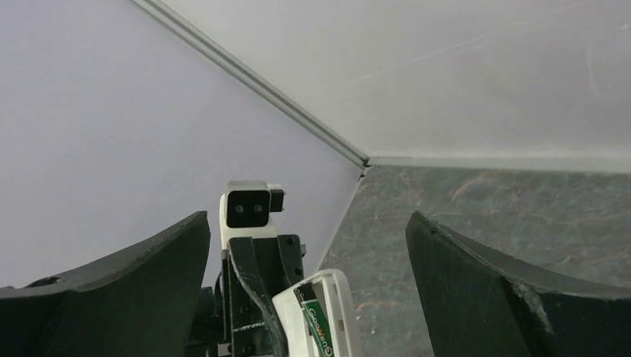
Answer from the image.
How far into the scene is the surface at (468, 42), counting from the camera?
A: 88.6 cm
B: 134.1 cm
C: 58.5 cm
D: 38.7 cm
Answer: D
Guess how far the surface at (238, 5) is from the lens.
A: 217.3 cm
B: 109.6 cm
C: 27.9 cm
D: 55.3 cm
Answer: D
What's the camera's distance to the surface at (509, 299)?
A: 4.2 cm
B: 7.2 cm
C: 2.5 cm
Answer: B
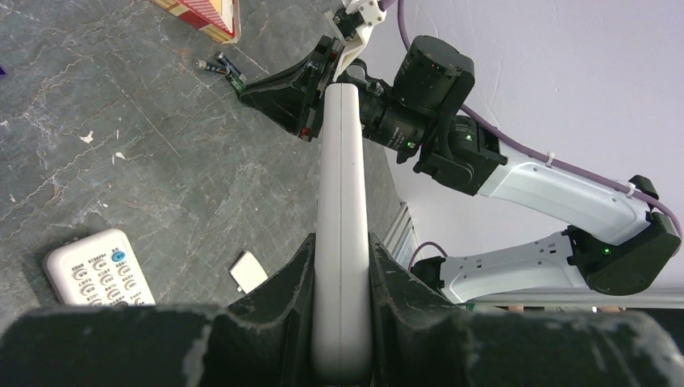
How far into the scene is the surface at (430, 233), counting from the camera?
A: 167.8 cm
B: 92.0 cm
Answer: B
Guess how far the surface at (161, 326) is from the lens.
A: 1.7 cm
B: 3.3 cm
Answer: B
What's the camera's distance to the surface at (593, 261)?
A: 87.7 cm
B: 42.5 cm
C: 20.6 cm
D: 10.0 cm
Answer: B
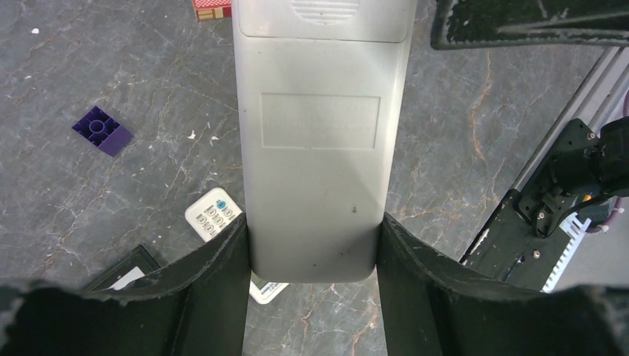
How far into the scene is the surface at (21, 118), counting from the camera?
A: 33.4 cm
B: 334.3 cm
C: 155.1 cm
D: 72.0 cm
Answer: A
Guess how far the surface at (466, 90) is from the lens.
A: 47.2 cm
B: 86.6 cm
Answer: A
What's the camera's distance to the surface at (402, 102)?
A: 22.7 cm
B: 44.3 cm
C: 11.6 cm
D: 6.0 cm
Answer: B
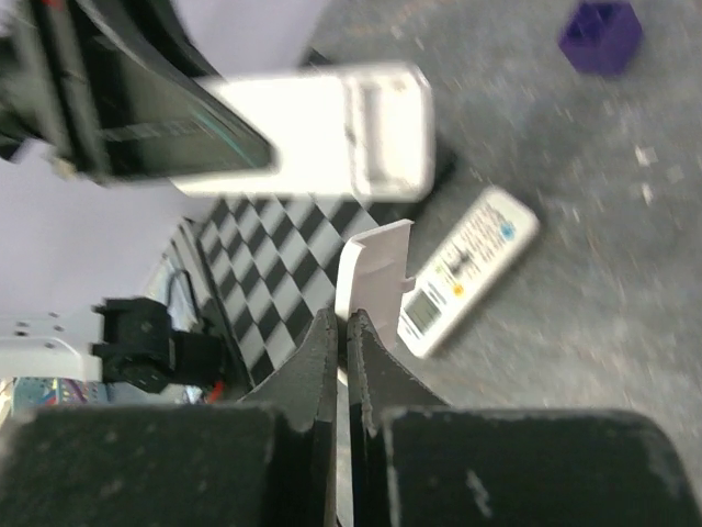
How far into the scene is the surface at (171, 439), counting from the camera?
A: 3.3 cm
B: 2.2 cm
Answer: A
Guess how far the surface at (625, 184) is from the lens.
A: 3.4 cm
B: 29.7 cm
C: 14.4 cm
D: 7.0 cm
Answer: B
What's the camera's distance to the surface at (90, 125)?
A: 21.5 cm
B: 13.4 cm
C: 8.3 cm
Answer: A
